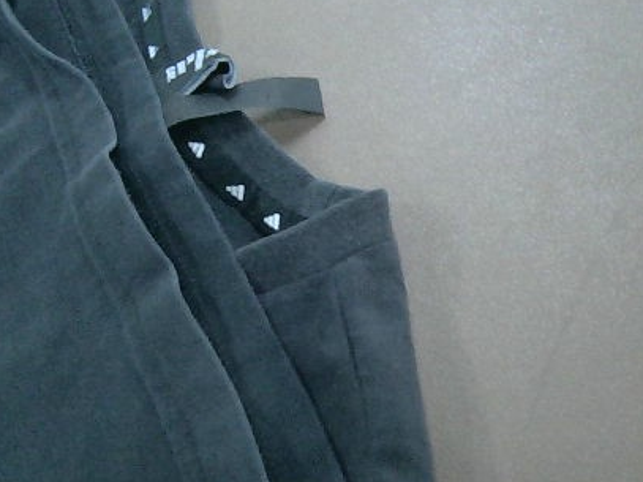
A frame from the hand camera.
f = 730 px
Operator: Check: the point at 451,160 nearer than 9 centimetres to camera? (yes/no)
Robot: No.
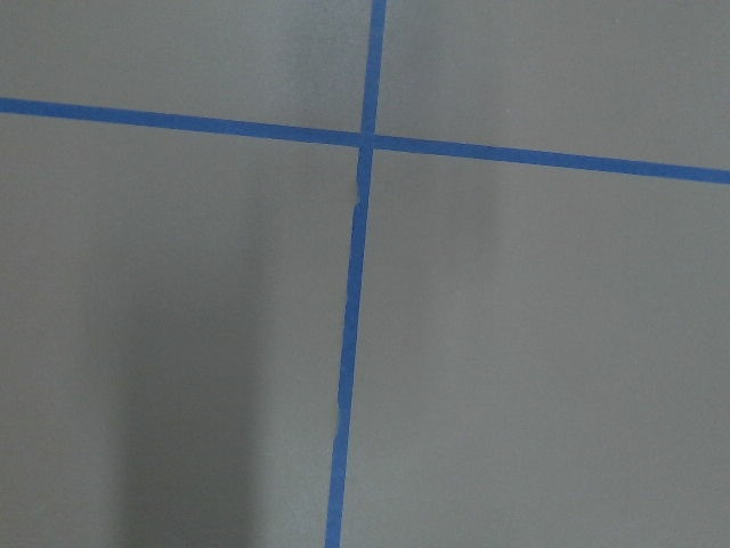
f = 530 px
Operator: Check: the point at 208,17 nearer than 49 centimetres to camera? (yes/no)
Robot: Yes.
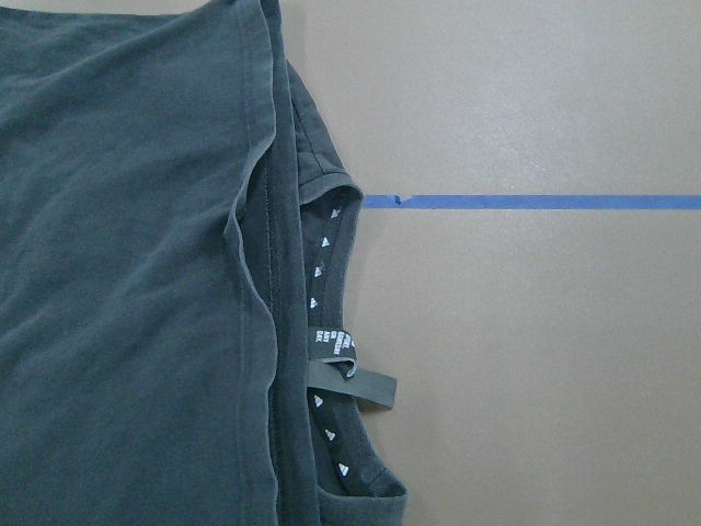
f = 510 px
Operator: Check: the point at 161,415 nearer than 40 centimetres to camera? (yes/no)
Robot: Yes.
